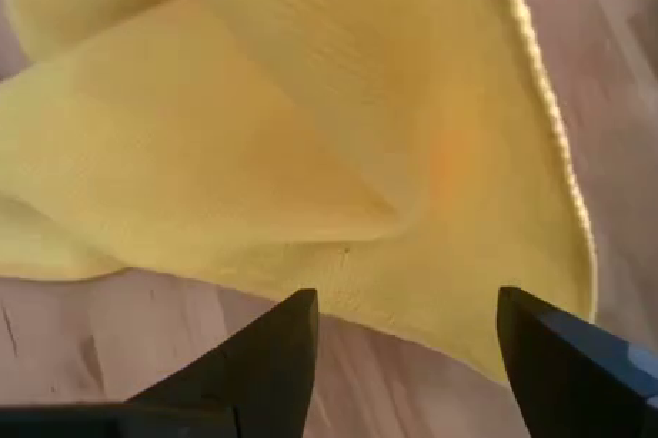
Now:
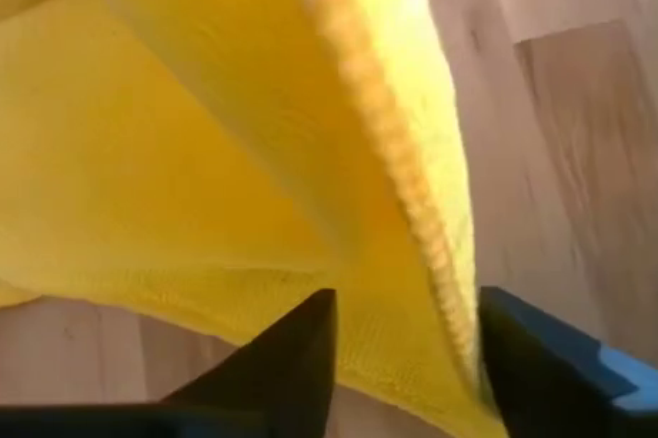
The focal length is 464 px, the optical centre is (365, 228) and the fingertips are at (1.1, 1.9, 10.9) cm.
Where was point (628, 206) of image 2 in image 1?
[610, 130]
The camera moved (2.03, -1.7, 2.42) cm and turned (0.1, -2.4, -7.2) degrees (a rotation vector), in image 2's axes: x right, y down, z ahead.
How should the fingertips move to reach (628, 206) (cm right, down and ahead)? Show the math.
In image 1: (610, 130)
Lens distortion: small
With the camera's turn undone = (610, 130) rotated by (-0.1, 2.4, 7.2) degrees = (646, 162)
Parallax in y = 162 − 206 = -44 px
Pixels from centre = 162 − 228 = -66 px
Depth = (focal length × move down − pixels from centre × move ahead) / parallax = (464 × (-1.7) − (-66) × 2.42) / (-44) = (-788.8 − (-159.72)) / (-44) = -629.08 / (-44) = 14.3 cm
Right of the camera = (x − centre x) × depth / focal length = (628 − 365) × 14.3 / 464 = 8.1 cm
Down from the camera = (y − centre y) × depth / focal length = (206 − 228) × 14.3 / 464 = -0.7 cm
From the fingertips = (right, down, depth) − fingertips = (8.1, -0.7, 14.3) − (1.1, 1.9, 10.9) = (7.0, -2.6, 3.4) cm
Between the fingers? no
